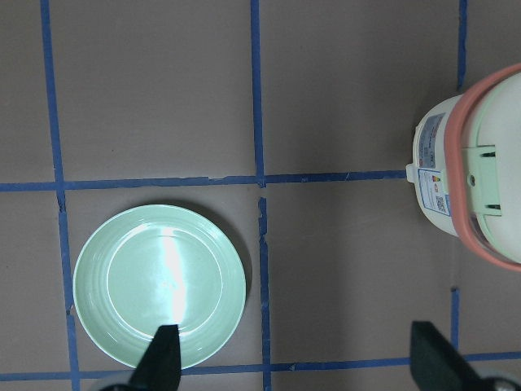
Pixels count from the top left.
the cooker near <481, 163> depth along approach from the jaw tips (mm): 155
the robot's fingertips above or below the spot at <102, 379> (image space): above
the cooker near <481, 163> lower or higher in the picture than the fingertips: higher
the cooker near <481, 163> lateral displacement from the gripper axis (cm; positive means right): 17
